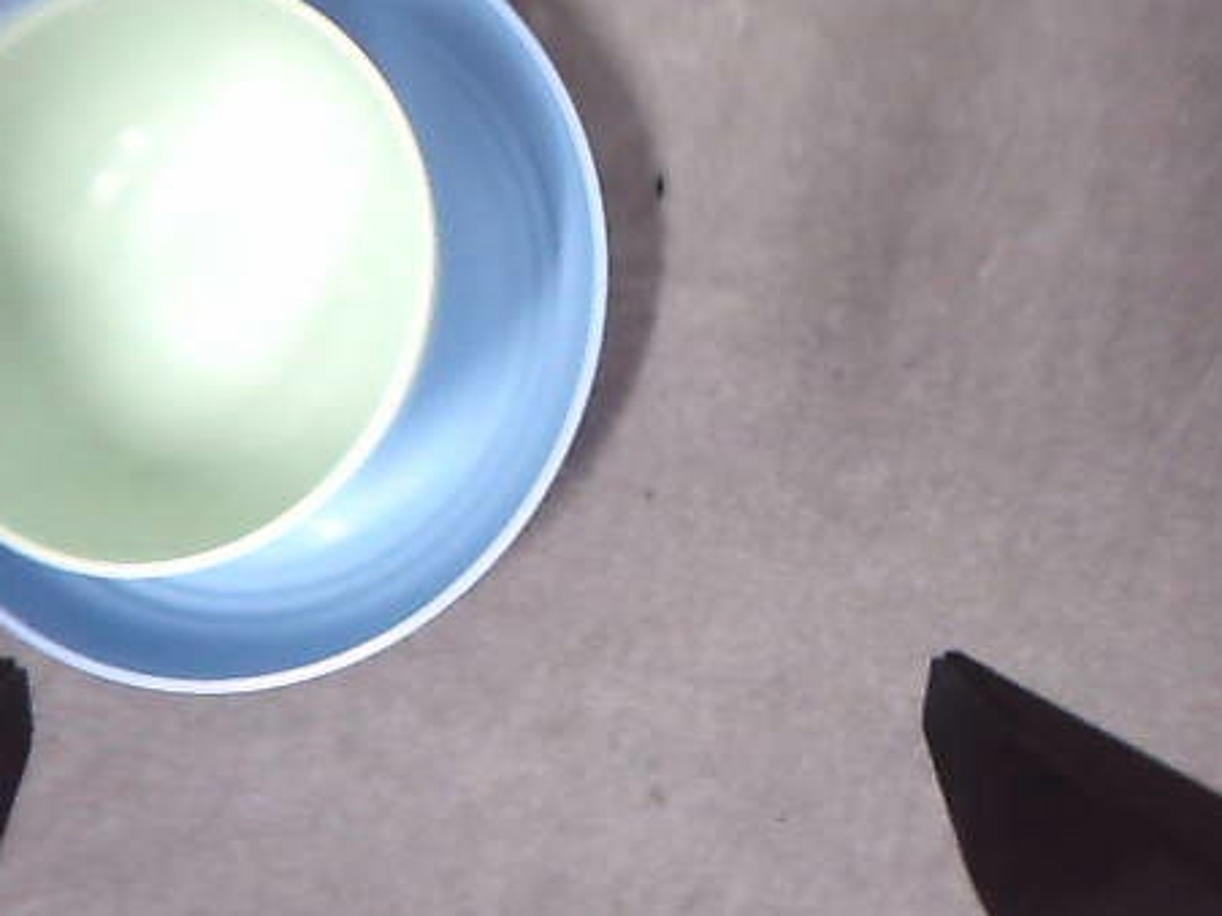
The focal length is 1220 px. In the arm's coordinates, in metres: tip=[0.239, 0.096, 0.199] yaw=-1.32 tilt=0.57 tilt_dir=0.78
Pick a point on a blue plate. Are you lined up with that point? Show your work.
Blue plate: at (464, 467)
Where the gripper would land: (703, 614)
Offset right in the picture ≈ -0.057 m
Offset up in the picture ≈ 0.034 m
Picture right, in the arm's axes = (cos(yaw), sin(yaw)) = (cos(-1.32), sin(-1.32)) = (0.248, -0.969)
Picture up, in the arm's axes = (-sin(yaw), cos(yaw)) = (0.969, 0.248)
Move = offset right × picture right + offset up × picture up = -0.057 × (0.248, -0.969) + 0.034 × (0.969, 0.248) = (0.019, 0.064) m
New position = tip + move = (0.239, 0.096) + (0.019, 0.064) = (0.258, 0.160) m
Length of the move = √(0.019² + 0.064²) = 0.067 m
Lined up (within 0.02 m)? 0.067 ≥ 0.02, so no
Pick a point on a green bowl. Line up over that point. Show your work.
Green bowl: at (150, 269)
Where the gripper would land: (703, 614)
Offset right in the picture ≈ -0.145 m
Offset up in the picture ≈ 0.088 m
Picture right, in the arm's axes = (cos(yaw), sin(yaw)) = (cos(-1.32), sin(-1.32)) = (0.248, -0.969)
Picture up, in the arm's axes = (-sin(yaw), cos(yaw)) = (0.969, 0.248)
Move = offset right × picture right + offset up × picture up = -0.145 × (0.248, -0.969) + 0.088 × (0.969, 0.248) = (0.049, 0.162) m
New position = tip + move = (0.239, 0.096) + (0.049, 0.162) = (0.288, 0.258) m
Length of the move = √(0.049² + 0.162²) = 0.169 m
Lined up before the move (within 0.02 m)? 0.169 ≥ 0.02, so no
